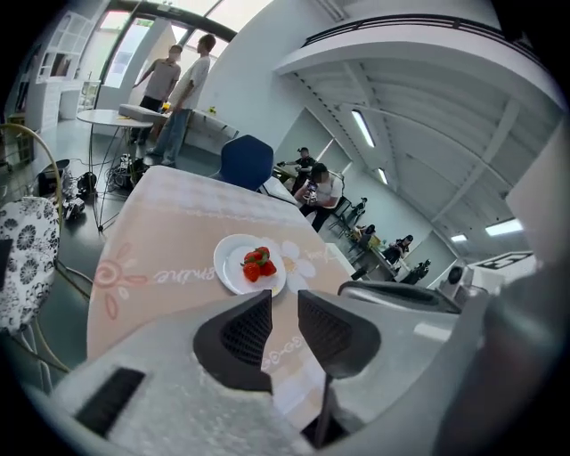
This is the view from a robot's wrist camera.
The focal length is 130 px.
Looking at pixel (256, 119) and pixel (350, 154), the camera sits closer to pixel (256, 119).
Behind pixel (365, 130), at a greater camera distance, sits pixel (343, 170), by 292 centimetres.
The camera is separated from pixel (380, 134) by 253 centimetres.
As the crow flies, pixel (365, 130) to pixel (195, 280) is 356 centimetres.
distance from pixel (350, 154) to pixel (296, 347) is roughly 626 centimetres
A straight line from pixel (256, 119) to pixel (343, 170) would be 402 centimetres long.
